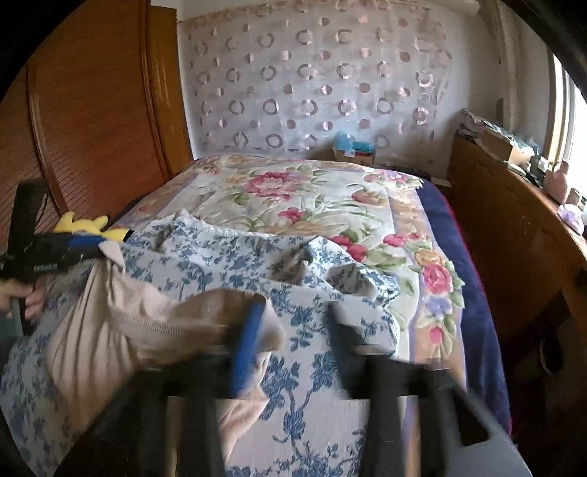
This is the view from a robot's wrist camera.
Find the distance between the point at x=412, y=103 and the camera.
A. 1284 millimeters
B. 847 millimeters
A
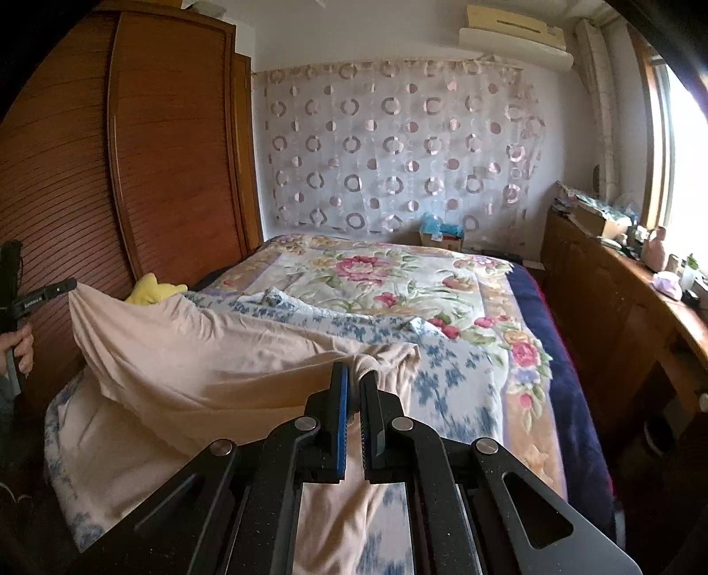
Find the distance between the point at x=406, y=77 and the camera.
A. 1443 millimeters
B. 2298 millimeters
A
